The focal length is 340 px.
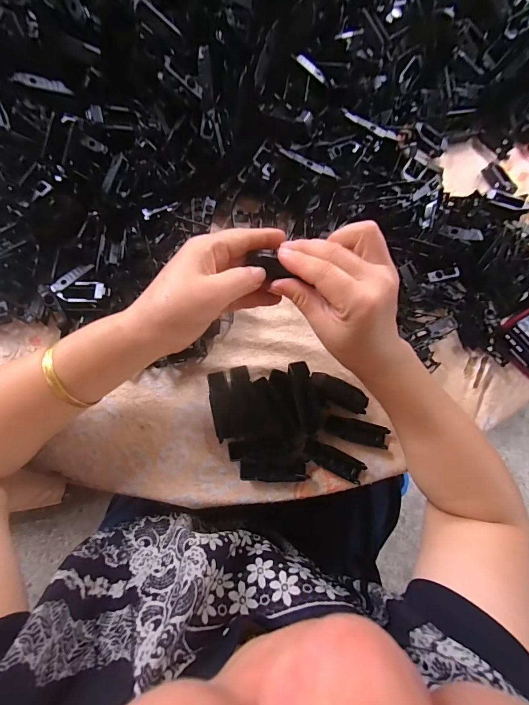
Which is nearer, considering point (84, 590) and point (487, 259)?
point (84, 590)

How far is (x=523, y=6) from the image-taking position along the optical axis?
438mm

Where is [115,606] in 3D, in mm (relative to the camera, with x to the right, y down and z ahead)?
(-105, 178, 213)

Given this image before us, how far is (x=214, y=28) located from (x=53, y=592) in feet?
1.53

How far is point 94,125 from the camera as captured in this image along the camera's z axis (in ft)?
1.06

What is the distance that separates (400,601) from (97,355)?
0.31 m

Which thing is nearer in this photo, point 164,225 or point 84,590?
point 84,590

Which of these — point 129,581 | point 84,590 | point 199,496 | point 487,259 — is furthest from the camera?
point 487,259

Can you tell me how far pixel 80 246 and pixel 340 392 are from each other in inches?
11.36

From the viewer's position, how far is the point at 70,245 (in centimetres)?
32.4

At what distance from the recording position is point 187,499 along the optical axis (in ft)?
1.00

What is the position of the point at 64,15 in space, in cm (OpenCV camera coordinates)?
(-16.6, -27.4, 30.4)

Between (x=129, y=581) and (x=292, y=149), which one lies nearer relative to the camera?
(x=129, y=581)

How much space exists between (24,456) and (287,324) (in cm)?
26.9

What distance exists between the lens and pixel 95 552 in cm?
24.6

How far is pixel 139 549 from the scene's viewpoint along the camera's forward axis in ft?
0.89

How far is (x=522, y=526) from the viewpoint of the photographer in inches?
11.98

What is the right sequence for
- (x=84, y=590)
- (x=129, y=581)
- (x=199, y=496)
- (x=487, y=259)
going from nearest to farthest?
(x=84, y=590) → (x=129, y=581) → (x=199, y=496) → (x=487, y=259)

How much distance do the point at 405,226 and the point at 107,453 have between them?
37.5 cm

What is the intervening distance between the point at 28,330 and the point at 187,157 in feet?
0.75

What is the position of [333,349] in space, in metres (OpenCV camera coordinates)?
(0.054, 0.000, 0.279)

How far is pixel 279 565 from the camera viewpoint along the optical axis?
11.12 inches

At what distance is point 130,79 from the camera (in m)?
0.34
